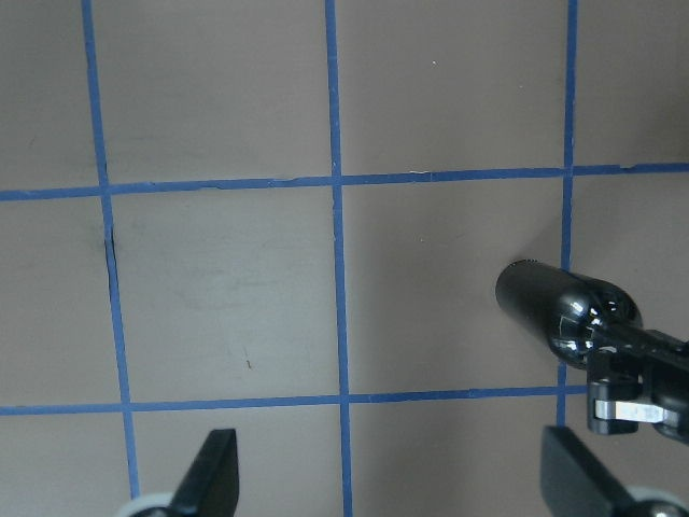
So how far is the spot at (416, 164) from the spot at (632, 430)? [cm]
31.0

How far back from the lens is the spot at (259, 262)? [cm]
52.7

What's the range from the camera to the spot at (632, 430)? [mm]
301

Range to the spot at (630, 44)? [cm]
49.8

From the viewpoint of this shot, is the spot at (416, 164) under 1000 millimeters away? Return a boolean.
true

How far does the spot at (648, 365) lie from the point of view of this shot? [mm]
303

